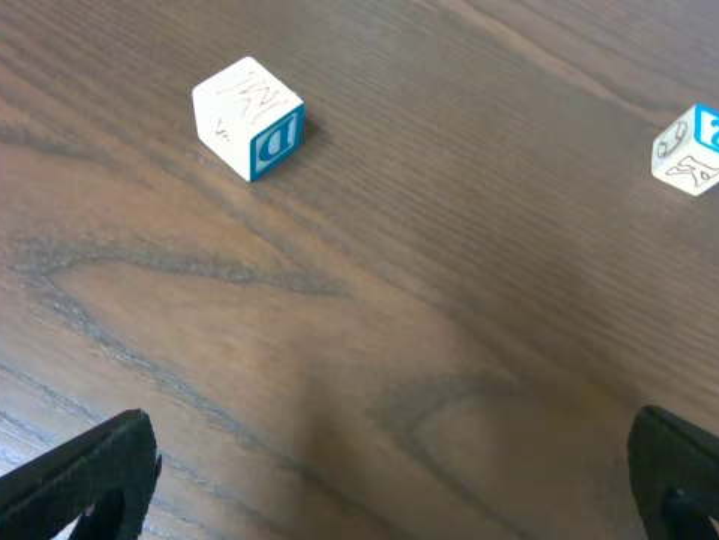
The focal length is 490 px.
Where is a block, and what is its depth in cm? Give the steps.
Location: (247, 110)
Opposite edges: (209, 78), (287, 156)
Span in the image = sqrt((287 - 209)^2 + (156 - 78)^2) = 110 px
Actual span: about 4.2 cm
Depth = focal length * actual span / span in the image = 490 * 4.2 / 110 = 18.7 cm
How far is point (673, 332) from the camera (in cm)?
22.3
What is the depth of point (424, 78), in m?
0.251
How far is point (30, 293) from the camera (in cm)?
16.5
